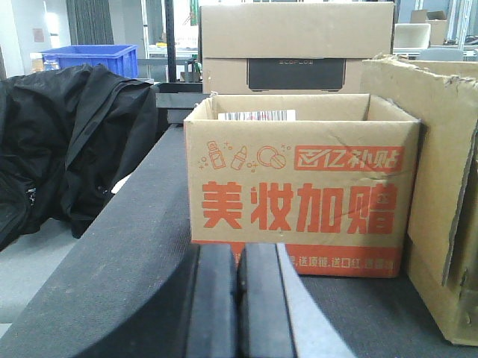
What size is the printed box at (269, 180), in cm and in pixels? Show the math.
Actual span ≈ 19.7 cm
Edges: (187, 176), (411, 187)
Span in pixels = √((411 - 187)² + (187 - 176)²) = 224 px
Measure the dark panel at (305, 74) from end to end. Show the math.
Actual span ≈ 22.9 cm
Edges: (247, 74), (344, 74)
Span in pixels = 344 - 247 = 97 px
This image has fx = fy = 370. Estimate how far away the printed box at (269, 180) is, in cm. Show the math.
Distance from the camera = focal length · actual span / span in pixels = 370 · 19.7 / 224 = 32.5 cm
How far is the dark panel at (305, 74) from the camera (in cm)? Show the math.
Distance from the camera = focal length · actual span / span in pixels = 370 · 22.9 / 97 = 87.4 cm
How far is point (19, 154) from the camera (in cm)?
101.1
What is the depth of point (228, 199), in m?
0.337
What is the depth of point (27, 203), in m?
1.018
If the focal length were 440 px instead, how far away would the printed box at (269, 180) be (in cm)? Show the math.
Distance from the camera = focal length · actual span / span in pixels = 440 · 19.7 / 224 = 38.7 cm
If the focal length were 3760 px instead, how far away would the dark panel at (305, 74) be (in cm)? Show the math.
Distance from the camera = focal length · actual span / span in pixels = 3760 · 22.9 / 97 = 887.7 cm
